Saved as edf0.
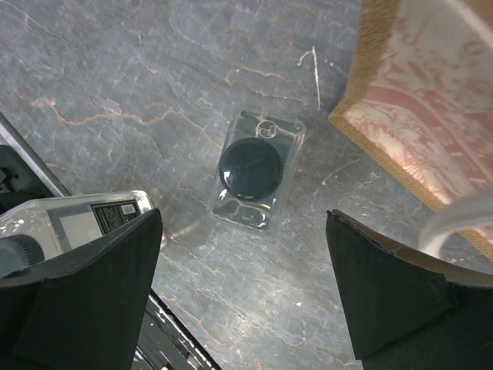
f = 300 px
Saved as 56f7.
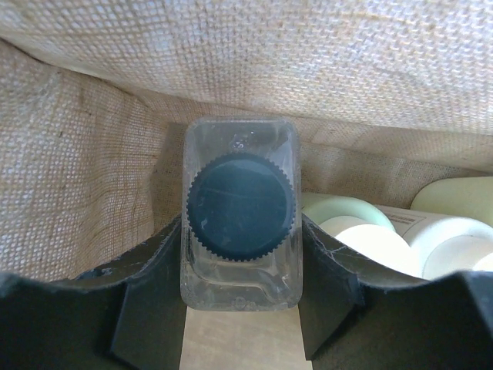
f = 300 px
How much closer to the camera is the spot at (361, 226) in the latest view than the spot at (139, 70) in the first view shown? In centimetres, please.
22.1
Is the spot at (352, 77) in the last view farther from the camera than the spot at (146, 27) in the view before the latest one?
No
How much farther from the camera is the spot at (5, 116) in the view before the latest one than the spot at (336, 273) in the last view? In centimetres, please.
32.1
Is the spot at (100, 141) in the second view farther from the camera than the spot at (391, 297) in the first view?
Yes
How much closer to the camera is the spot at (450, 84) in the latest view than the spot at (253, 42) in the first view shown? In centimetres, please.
23.5
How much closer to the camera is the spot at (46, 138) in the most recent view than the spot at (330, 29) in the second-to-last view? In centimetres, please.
20.2
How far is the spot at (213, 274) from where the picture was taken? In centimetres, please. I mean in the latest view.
10.4
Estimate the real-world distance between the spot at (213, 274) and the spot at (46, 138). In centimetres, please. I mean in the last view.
8.8
